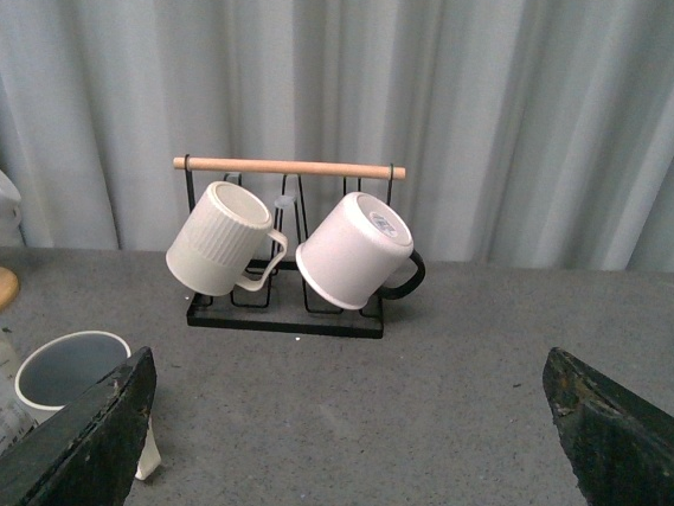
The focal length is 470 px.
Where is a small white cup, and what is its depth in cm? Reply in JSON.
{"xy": [363, 242], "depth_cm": 44.2}
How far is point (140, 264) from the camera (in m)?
0.670
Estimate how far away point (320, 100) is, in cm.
62.0
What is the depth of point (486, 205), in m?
0.657
